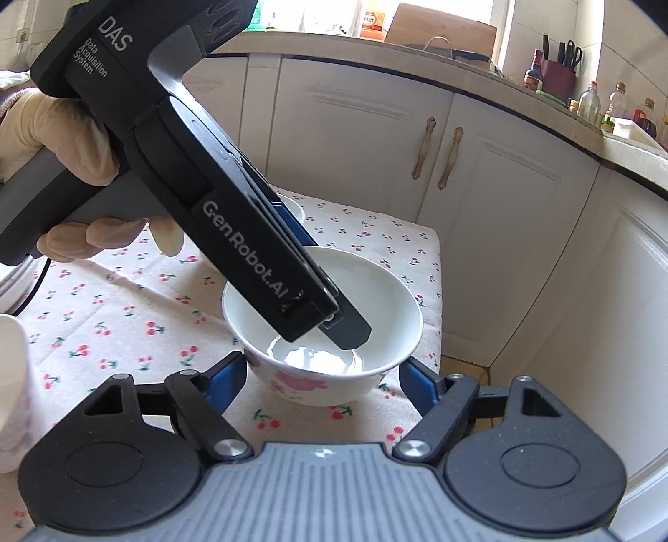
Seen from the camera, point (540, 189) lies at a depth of 21.2in.
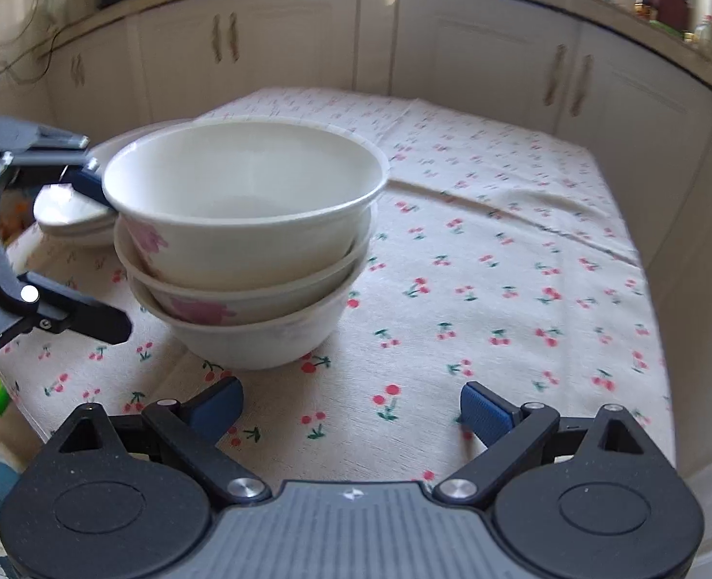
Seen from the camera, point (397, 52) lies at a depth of 26.2in.
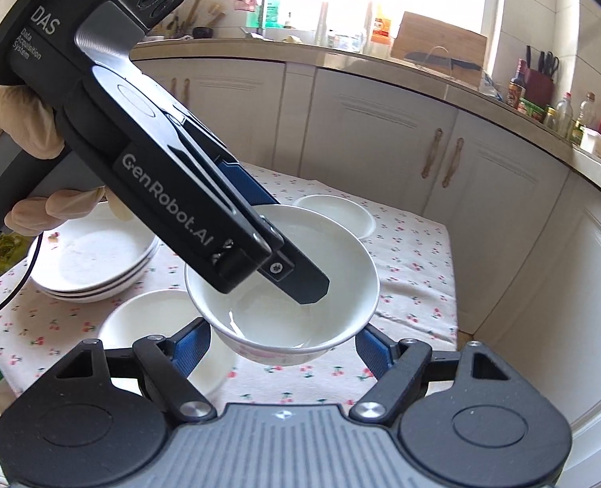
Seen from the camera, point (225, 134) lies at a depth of 35.0in.
